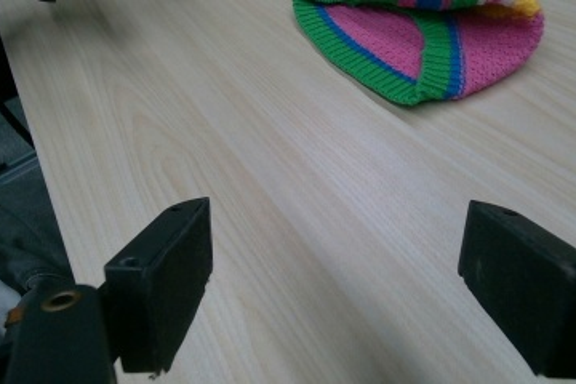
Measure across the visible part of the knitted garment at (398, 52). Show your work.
Actual size: about 12.4 cm
Edges: (322, 52), (532, 52)
Size in pixels = 532 - 322 = 210 px
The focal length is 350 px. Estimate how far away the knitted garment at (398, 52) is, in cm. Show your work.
Depth = focal length * actual size / size in pixels = 350 * 12.4 / 210 = 20.7 cm
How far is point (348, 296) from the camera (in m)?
0.15
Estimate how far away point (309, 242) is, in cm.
16.8
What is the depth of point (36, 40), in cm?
32.1
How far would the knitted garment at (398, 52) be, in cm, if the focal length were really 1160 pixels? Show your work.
Depth = focal length * actual size / size in pixels = 1160 * 12.4 / 210 = 68.5 cm
